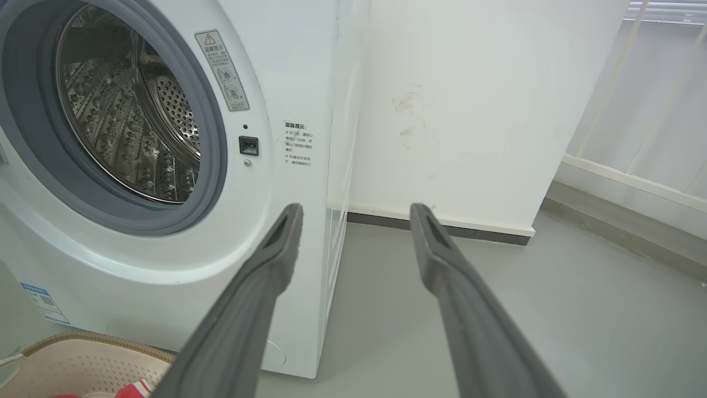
<question>Quick one: depth of the spot at pixel (x=633, y=282)?</question>
<answer>34.0 inches</answer>
<question>How much further away from here is the spot at pixel (x=98, y=187) than the spot at pixel (x=265, y=15)?</question>
<answer>7.8 inches</answer>
<question>How far away does the spot at pixel (x=633, y=19) sit from the point where this was shot?</question>
<answer>40.4 inches</answer>
<question>Which is the far one, the spot at pixel (x=606, y=311) or the spot at pixel (x=99, y=291)?</question>
<answer>The spot at pixel (x=606, y=311)</answer>
<question>What's the camera's distance to the spot at pixel (x=603, y=26)?</question>
<answer>27.0 inches</answer>
<question>How far is the spot at pixel (x=98, y=187) located from the spot at pixel (x=265, y=15)?</question>
<answer>16.7 inches</answer>
